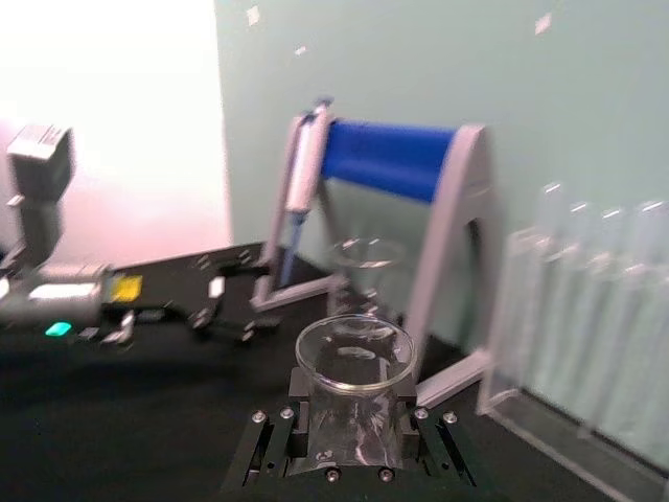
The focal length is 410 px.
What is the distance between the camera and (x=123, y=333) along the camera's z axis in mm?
338

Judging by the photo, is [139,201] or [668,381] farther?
[139,201]

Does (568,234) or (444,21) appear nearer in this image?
(568,234)

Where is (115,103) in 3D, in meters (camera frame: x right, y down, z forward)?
(-0.480, -0.329, 0.905)

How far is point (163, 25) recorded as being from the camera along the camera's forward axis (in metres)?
0.903

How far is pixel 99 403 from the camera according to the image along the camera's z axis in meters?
0.415

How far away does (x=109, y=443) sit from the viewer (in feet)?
1.198

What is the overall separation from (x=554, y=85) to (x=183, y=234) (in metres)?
0.930

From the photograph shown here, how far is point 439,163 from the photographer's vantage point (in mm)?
370

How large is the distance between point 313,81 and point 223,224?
55.6 cm

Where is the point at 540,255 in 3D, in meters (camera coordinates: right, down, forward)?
(0.176, 0.004, 0.345)

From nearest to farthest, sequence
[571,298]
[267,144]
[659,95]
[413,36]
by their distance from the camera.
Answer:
[659,95] < [571,298] < [413,36] < [267,144]

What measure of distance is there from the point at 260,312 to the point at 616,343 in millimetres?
427

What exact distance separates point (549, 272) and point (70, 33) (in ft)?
3.213

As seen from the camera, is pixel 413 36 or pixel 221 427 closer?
pixel 221 427

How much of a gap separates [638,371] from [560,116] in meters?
0.234

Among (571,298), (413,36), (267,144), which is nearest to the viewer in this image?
(571,298)

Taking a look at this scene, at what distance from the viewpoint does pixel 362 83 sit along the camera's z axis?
0.581 metres

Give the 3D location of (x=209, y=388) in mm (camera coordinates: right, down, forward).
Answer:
(-131, 147, 438)

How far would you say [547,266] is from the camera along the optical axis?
0.392 metres

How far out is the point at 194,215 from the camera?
3.524 feet

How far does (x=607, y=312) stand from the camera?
1.183 feet

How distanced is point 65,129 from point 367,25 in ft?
1.377
